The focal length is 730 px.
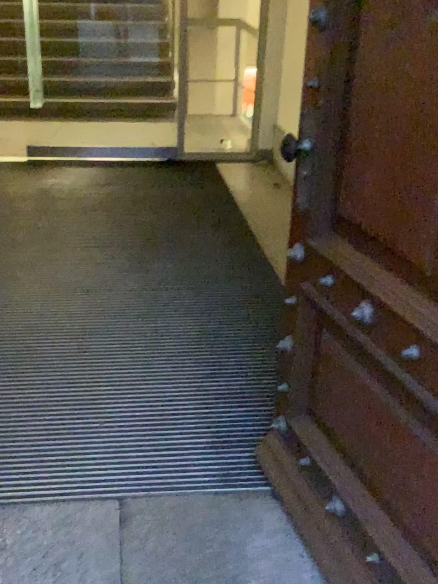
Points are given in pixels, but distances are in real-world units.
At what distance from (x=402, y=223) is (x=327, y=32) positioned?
0.55 m

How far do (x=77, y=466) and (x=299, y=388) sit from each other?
2.53ft

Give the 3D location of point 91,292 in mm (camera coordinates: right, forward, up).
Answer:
(-637, 3599, 0)

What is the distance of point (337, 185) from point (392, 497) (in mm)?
788

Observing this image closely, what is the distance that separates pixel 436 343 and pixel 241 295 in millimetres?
2158

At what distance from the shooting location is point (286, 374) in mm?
2288

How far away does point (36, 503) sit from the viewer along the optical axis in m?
2.15

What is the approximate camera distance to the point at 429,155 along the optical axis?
57.8 inches

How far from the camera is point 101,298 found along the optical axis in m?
3.53

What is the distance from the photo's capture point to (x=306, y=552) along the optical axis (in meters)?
2.02

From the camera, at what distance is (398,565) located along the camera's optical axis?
5.50ft

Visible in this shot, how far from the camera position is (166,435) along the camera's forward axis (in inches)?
99.1

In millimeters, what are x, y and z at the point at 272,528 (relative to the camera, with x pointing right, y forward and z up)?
(158, 2114, -695)

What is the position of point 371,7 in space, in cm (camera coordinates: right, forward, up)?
(33, 165, 62)

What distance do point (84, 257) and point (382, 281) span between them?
8.42 ft

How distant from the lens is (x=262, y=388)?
2.85 metres

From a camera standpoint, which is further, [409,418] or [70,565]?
[70,565]

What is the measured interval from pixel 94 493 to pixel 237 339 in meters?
1.17

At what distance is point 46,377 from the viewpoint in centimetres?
285
